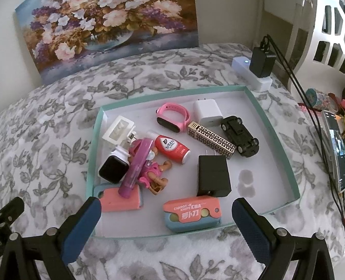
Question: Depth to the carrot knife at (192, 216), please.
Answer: 17.0 centimetres

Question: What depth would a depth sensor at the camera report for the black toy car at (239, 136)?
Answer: 22.2 centimetres

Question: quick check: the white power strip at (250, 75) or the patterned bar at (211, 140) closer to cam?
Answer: The patterned bar

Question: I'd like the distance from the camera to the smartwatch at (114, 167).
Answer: 19.1 centimetres

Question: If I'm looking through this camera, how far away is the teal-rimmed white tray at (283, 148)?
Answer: 20.1 centimetres

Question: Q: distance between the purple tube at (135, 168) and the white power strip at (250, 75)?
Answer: 32.7 centimetres

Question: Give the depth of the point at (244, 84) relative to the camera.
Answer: 33.1 centimetres

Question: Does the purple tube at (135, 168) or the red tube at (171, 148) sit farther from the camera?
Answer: The red tube

